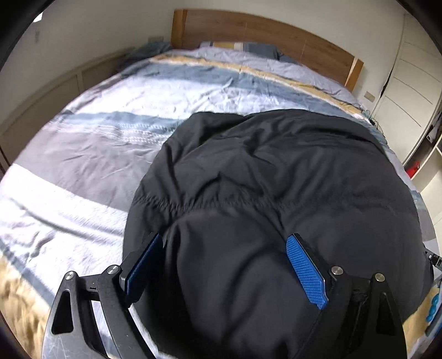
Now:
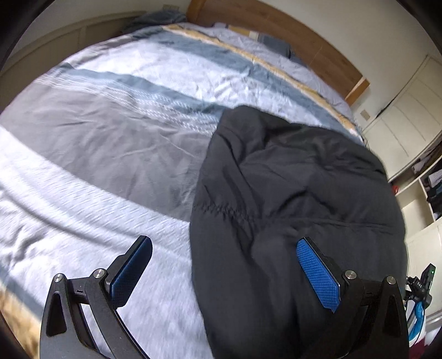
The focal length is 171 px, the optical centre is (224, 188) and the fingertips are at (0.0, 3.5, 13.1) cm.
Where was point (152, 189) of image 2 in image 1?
[127, 196]
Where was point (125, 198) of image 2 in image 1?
[107, 205]
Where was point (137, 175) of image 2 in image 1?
[117, 188]
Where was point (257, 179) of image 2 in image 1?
[182, 174]
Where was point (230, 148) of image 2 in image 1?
[168, 153]
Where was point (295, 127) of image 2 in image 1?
[245, 119]
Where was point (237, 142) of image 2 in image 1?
[176, 147]
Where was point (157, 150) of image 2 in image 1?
[132, 167]
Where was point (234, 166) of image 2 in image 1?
[166, 167]
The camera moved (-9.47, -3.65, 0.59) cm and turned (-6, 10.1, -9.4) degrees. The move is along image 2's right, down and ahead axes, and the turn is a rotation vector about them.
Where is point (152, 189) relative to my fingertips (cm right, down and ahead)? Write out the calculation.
In image 1: (127, 196)
Lens distortion: too large to triangulate
Depth by eye ≈ 18.5 cm
Right of the camera ≈ -8.3 cm
Down from the camera ≈ 0.1 cm
From the fingertips = (right, down, depth) − fingertips = (-8.3, 0.1, 18.5) − (0.0, 3.5, 13.1) = (-8.3, -3.4, 5.4) cm
Would closing now pinch that exact spot? no
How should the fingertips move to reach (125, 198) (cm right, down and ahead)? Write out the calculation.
In image 1: (107, 205)
Lens distortion: too large to triangulate
Depth by eye ≈ 16.5 cm
Right of the camera ≈ -10.9 cm
Down from the camera ≈ 1.2 cm
From the fingertips = (right, down, depth) − fingertips = (-10.9, 1.2, 16.5) − (0.0, 3.5, 13.1) = (-10.9, -2.3, 3.4) cm
Would closing now pinch that exact spot? no
